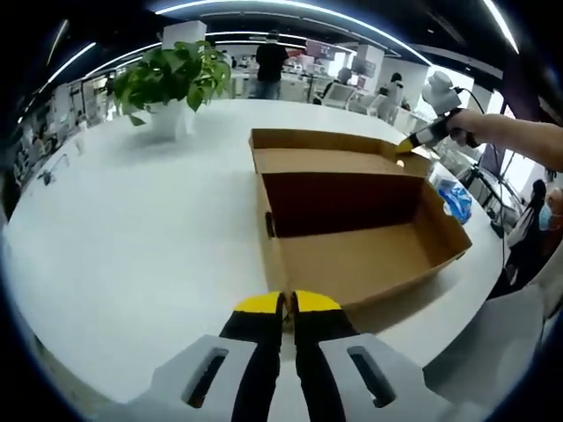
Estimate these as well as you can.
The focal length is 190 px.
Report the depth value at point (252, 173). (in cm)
Maybe 36.0cm.
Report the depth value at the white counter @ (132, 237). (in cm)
Maybe 20.7cm.
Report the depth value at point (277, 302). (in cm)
Maybe 9.7cm.
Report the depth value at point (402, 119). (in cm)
Maybe 334.3cm.
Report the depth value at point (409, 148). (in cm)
Maybe 28.7cm.
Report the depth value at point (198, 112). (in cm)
Maybe 66.2cm.
